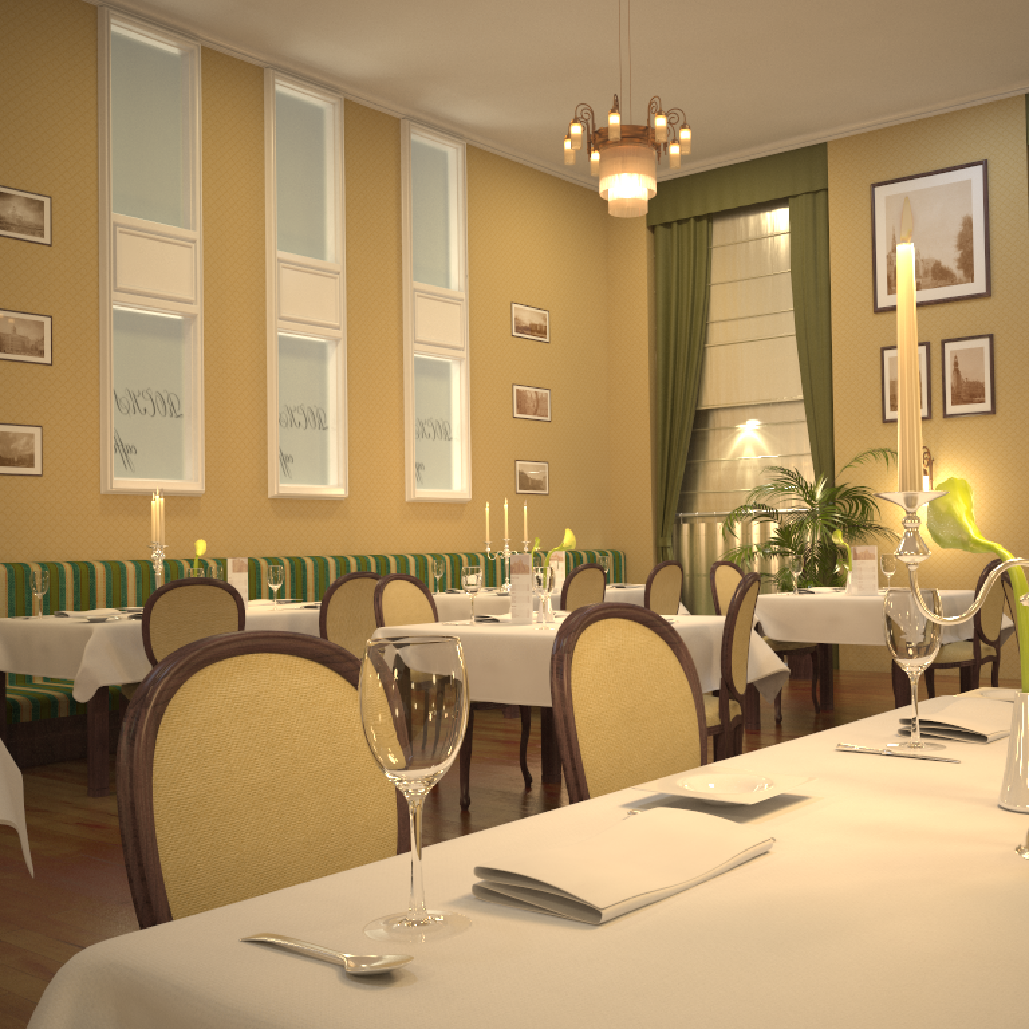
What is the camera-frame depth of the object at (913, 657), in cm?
173.1
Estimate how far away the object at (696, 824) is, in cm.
125.2
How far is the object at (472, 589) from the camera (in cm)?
475.6
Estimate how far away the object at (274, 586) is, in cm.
617.6
